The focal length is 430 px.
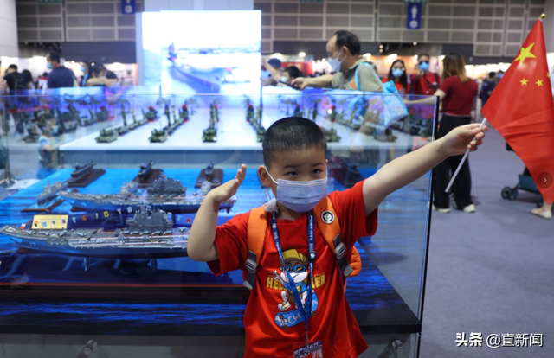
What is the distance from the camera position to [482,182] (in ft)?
22.2

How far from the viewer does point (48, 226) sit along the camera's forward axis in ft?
7.93

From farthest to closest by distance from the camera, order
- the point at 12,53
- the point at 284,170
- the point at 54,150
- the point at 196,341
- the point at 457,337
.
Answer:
the point at 12,53 > the point at 54,150 > the point at 457,337 > the point at 196,341 > the point at 284,170

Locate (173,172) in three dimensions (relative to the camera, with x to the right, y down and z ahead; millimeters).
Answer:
(-681, -43, 2850)

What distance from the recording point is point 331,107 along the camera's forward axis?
125 inches

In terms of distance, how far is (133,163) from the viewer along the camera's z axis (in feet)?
10.1

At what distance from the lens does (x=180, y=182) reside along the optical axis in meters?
2.71

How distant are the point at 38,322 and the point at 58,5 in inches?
780

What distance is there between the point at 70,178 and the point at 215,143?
1.03 metres

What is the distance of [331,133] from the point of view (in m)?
3.35

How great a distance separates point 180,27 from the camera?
7.59 m

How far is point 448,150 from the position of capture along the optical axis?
126 centimetres

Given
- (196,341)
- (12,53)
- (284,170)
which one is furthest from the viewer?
(12,53)

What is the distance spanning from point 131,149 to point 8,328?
1.43 metres

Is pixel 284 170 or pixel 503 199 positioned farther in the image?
pixel 503 199

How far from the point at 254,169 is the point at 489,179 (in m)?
5.52

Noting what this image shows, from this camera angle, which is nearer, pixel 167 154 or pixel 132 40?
pixel 167 154

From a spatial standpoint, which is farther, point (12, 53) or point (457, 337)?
point (12, 53)

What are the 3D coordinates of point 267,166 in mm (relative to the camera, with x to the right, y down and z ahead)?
(-28, -38, 1313)

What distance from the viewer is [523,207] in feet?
17.6

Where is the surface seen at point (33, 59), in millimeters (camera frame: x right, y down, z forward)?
(-10698, -5263, 19016)

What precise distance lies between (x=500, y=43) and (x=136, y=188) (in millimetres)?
19650

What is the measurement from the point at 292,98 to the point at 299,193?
1.77 metres
